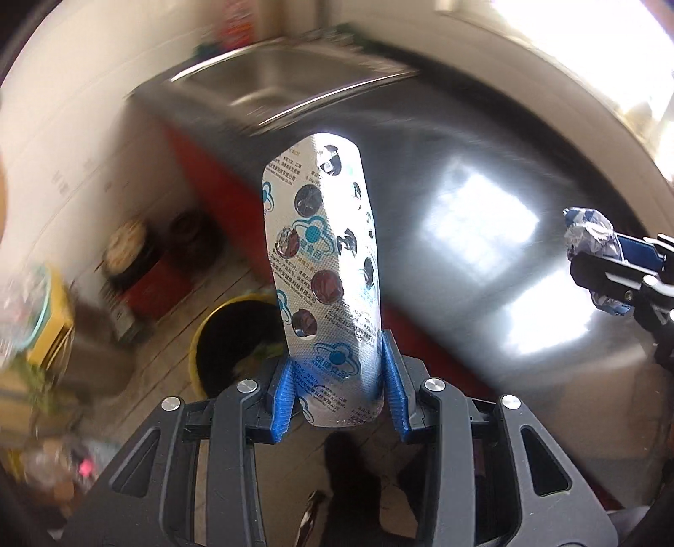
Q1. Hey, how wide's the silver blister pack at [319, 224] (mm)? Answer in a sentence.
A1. The silver blister pack at [319, 224] has a width of 40mm.

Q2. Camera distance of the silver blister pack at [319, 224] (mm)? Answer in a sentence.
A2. The picture puts the silver blister pack at [319, 224] at a depth of 88mm.

